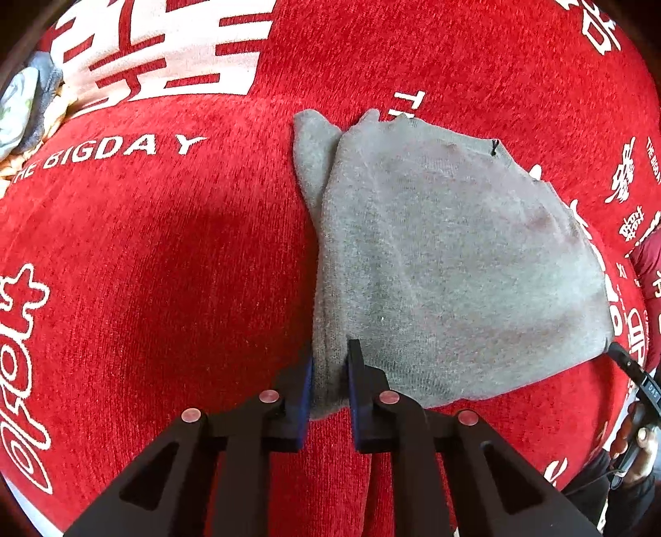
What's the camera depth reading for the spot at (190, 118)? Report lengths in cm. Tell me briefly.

The camera is 17.6 centimetres from the spot at (190, 118).

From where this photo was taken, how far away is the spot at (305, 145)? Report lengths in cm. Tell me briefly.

17.8 centimetres or so.

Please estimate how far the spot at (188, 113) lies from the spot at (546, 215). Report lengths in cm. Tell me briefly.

Somewhere around 40.2 centimetres.

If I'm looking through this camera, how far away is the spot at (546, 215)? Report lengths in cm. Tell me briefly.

The spot at (546, 215) sits about 21.4 centimetres away.

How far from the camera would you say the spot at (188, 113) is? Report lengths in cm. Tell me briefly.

About 17.9 centimetres from the camera.

